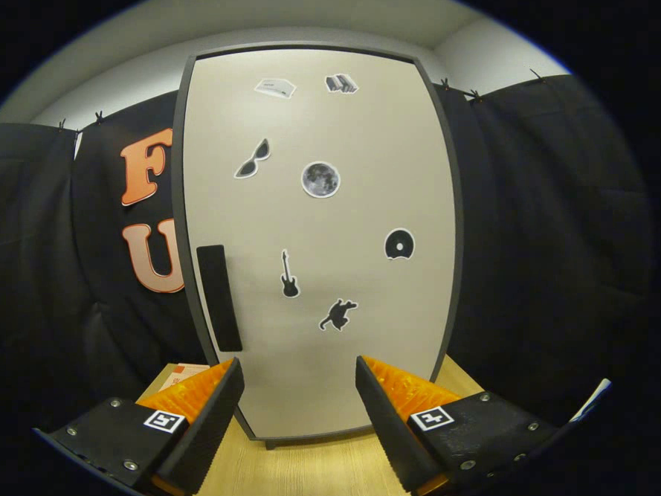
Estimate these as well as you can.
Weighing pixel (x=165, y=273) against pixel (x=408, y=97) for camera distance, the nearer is pixel (x=408, y=97).
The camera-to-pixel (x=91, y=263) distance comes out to 59.5 cm.
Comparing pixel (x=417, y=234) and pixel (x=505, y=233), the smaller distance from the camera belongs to pixel (x=417, y=234).
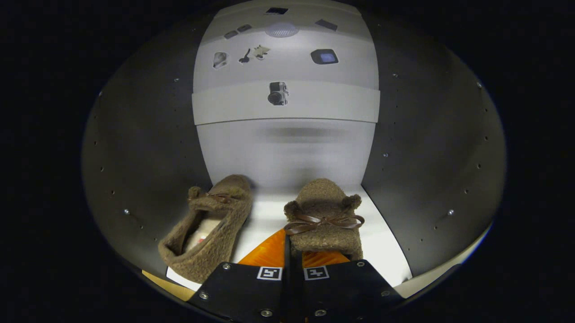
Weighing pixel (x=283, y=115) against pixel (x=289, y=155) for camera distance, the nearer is pixel (x=283, y=115).
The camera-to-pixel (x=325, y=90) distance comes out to 19.9 cm.
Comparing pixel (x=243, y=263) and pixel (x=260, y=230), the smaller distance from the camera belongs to pixel (x=243, y=263).
